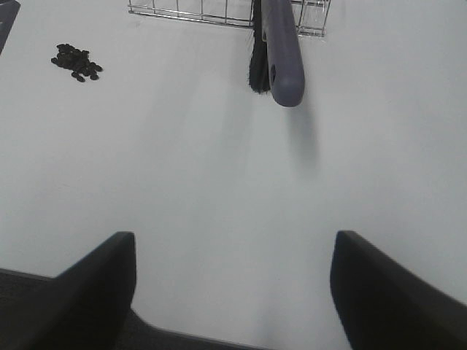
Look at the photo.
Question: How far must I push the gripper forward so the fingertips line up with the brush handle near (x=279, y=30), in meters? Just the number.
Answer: 0.250

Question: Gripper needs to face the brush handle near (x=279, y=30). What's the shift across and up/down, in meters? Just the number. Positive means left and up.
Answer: -0.047, +0.065

